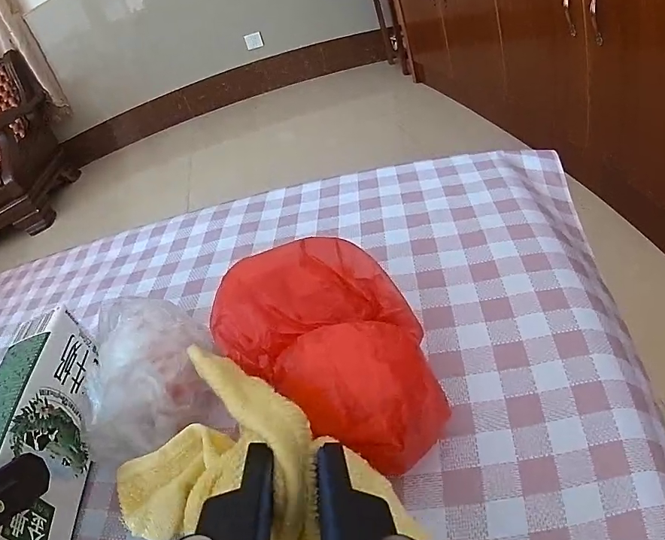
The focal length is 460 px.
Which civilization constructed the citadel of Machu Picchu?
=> The citadel of Machu Picchu was constructed by the Inca civilization.
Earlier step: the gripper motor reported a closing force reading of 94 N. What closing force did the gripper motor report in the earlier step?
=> The gripper motor reported a closing force of 94 N.
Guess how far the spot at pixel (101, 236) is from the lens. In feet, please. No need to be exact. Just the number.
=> 5
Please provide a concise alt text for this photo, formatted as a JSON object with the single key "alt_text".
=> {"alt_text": "A gripper holding a yellow cloth above a checked tablecloth, with plastic bags and a printed carton nearby."}
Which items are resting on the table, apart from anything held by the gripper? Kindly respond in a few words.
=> Red plastic bag, clear plastic bag, printed carton
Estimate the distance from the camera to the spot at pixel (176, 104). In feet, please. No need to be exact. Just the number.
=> 8
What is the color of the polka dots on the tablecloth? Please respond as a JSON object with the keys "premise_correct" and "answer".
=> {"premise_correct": false, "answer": "The tablecloth does not have polka dots; it has a checked pattern in pink and white."}
